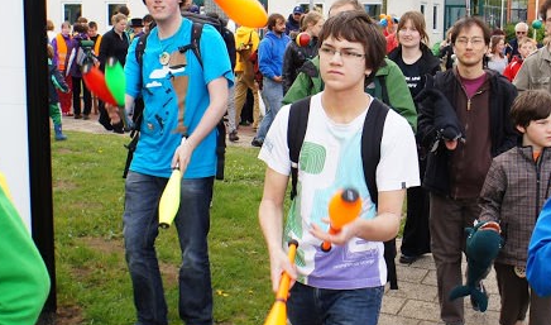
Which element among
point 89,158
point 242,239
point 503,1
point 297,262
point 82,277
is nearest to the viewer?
point 297,262

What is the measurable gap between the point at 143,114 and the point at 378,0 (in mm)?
33495

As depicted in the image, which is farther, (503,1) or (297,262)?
(503,1)

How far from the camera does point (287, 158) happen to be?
3258 millimetres

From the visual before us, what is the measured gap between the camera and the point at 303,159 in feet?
10.5

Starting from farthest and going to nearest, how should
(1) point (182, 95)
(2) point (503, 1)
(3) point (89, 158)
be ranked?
(2) point (503, 1), (3) point (89, 158), (1) point (182, 95)

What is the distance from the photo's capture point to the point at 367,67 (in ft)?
10.7

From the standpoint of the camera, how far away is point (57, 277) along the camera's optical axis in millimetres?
6028

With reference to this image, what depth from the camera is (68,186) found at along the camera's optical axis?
9.31 m

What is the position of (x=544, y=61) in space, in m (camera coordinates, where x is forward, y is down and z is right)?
(6.37, -0.84, 2.23)

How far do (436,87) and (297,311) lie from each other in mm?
2518

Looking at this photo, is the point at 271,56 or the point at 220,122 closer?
the point at 220,122

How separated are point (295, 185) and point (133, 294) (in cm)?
245

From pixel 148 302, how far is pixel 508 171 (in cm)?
231

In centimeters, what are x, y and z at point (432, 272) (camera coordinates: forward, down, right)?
(678, 96, 138)

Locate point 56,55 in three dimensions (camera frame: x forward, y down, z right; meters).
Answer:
(12.71, -1.80, -3.66)

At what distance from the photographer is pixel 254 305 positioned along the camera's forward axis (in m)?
5.60

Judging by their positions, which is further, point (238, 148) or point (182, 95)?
point (238, 148)

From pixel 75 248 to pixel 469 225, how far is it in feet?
11.1

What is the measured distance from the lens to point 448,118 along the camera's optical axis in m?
5.03

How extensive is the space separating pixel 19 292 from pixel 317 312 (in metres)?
1.57

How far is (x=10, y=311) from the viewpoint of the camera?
1915mm

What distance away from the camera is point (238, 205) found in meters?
8.49
